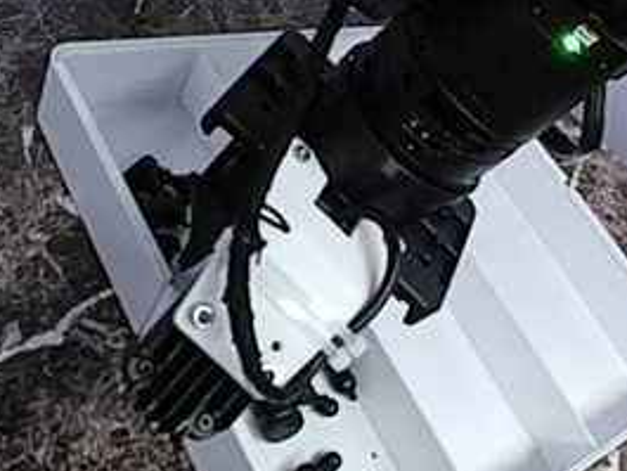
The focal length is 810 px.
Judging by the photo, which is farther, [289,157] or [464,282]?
[464,282]

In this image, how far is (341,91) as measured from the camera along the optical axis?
25.2cm

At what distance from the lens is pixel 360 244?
0.254 m

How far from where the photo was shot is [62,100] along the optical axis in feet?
1.125

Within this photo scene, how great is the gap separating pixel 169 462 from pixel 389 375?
96mm

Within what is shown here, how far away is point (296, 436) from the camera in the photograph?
32.5 centimetres

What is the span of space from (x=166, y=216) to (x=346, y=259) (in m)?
0.135

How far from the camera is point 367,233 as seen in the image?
25.8 centimetres

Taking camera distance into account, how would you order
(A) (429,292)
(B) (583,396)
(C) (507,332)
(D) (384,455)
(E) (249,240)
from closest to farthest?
1. (E) (249,240)
2. (A) (429,292)
3. (D) (384,455)
4. (C) (507,332)
5. (B) (583,396)

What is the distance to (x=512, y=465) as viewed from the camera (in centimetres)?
36.1

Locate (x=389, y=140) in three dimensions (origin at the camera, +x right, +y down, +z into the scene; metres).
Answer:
(0.023, -0.028, 0.244)

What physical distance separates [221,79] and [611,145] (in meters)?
0.406

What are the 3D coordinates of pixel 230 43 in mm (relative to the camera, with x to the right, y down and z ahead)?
(-41, -98, 408)

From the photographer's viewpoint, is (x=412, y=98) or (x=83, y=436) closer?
(x=412, y=98)

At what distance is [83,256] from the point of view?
1.113ft

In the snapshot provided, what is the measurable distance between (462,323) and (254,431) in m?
0.133

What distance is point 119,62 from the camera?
375 mm
